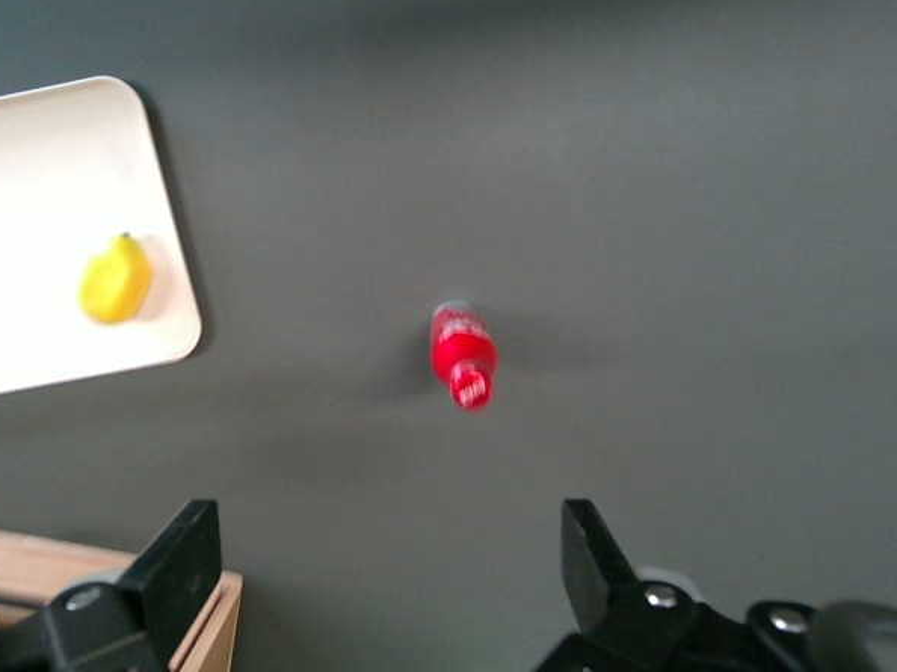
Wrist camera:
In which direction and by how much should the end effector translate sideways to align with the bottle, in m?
Close to 0.040 metres to the right.
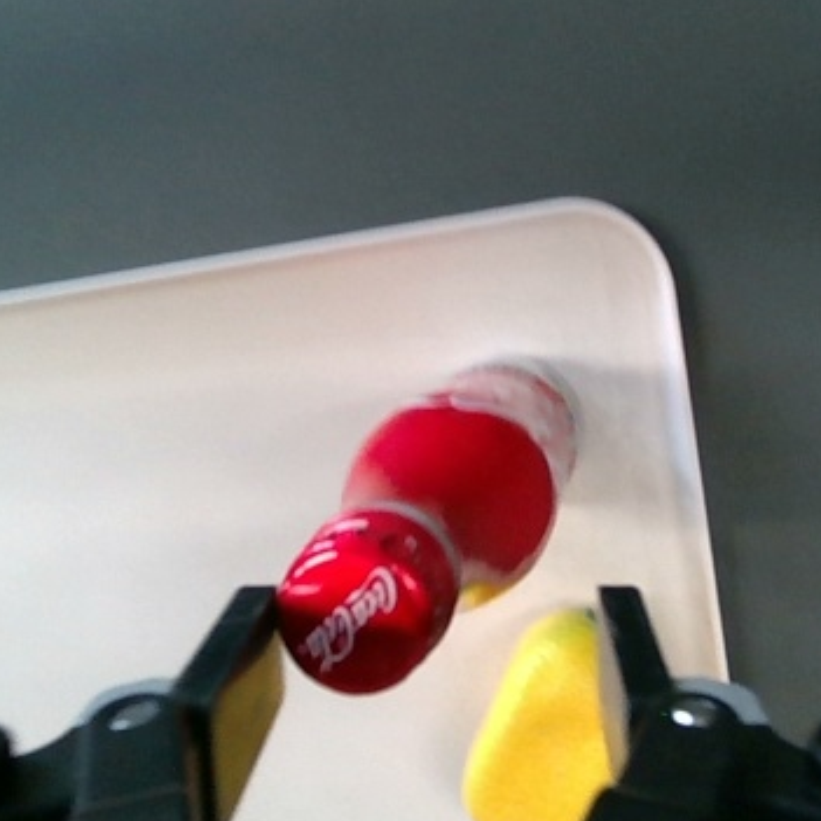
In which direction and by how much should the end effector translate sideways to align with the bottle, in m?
Close to 0.004 metres to the right.
